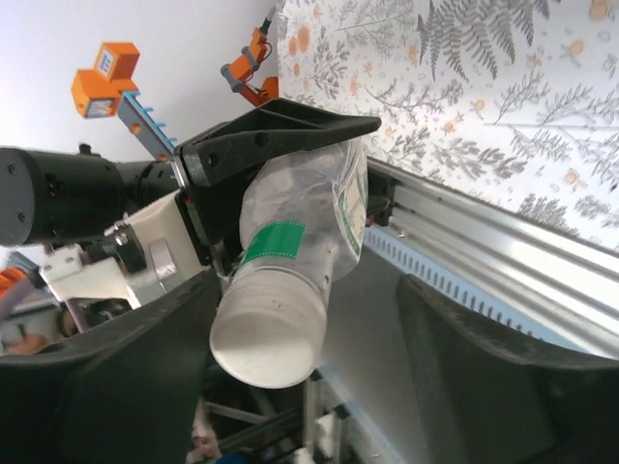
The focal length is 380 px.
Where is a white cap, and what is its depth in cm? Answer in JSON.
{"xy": [269, 326], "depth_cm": 12.2}
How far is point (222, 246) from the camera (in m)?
0.23
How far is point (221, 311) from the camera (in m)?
0.13
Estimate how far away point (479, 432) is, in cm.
7.7
